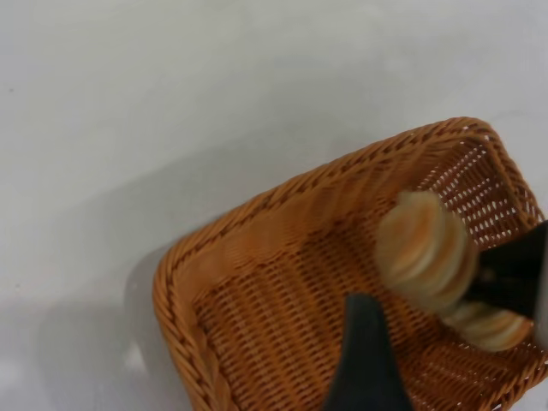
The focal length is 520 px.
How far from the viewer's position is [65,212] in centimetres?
38.1

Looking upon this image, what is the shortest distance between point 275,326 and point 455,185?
0.637 feet

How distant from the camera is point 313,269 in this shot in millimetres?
429

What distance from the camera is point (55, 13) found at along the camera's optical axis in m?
0.414

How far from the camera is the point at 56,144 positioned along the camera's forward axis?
1.283 feet

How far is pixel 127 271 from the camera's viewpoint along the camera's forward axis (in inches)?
15.19

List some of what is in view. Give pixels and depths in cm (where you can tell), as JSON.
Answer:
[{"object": "bread", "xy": [423, 253]}, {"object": "basket", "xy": [258, 256], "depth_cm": 40.1}]

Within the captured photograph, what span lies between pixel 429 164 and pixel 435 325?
0.137m

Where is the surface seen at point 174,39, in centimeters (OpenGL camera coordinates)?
(-8.9, 14.5, -44.5)

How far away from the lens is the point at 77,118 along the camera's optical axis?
40.1 centimetres

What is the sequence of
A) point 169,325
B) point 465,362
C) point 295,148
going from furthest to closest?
point 295,148 > point 465,362 > point 169,325

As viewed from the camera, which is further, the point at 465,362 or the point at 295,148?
the point at 295,148

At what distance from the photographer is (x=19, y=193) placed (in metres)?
0.373

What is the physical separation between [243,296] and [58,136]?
0.599 feet

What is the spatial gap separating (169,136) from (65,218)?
0.334 ft

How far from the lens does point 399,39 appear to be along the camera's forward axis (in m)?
0.532

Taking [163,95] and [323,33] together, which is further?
[323,33]

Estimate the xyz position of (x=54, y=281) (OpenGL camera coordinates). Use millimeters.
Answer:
(-157, -48, -367)
